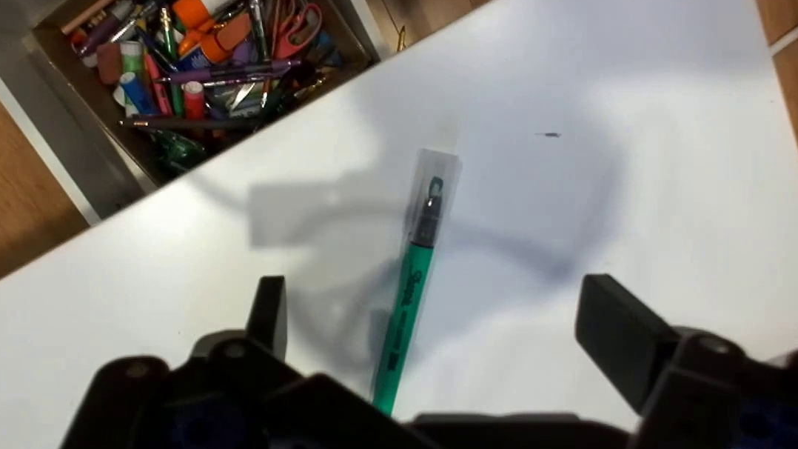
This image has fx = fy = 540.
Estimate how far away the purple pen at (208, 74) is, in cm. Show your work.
Real size ≈ 13.5 cm
Opposite edges: (158, 80), (299, 64)
Size in pixels = √((299 - 158)² + (80 - 64)²) = 142 px
Distance = focal length · real size / size in pixels = 540 · 13.5 / 142 = 51.3 cm
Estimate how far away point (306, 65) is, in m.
0.54
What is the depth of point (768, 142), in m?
0.25
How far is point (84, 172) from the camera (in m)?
0.52
